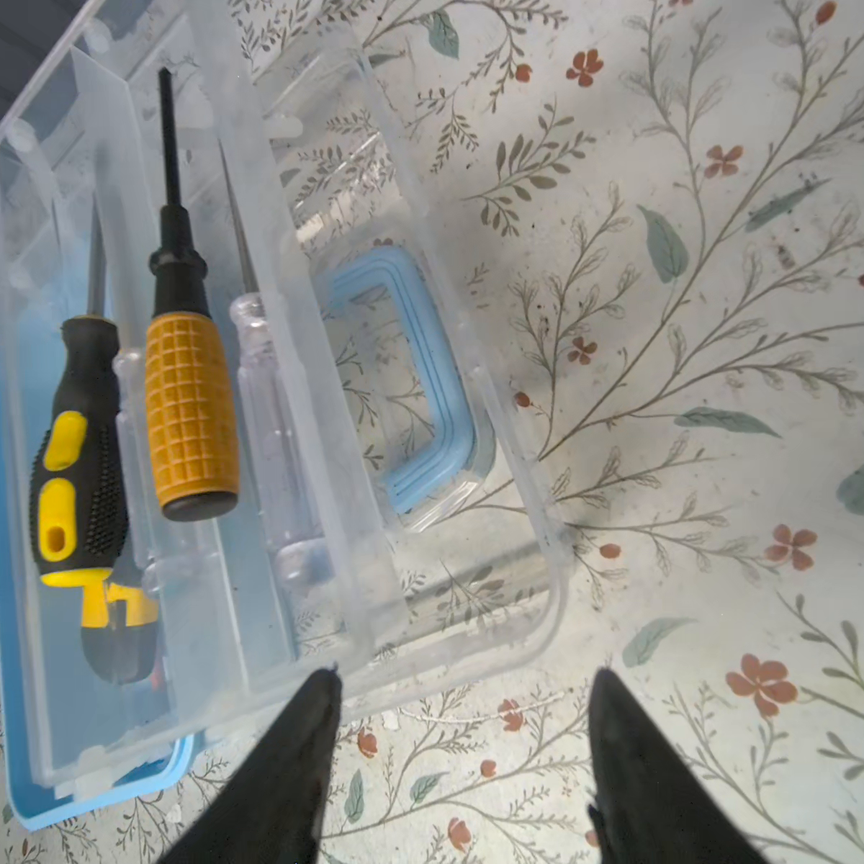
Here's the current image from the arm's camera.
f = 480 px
**In gripper-forward terms, how far away is the handle at [78, 517] from the tips? Round it.**
3in

**The handle at [78, 517] sits on which side of the fingers, left or right?**
left

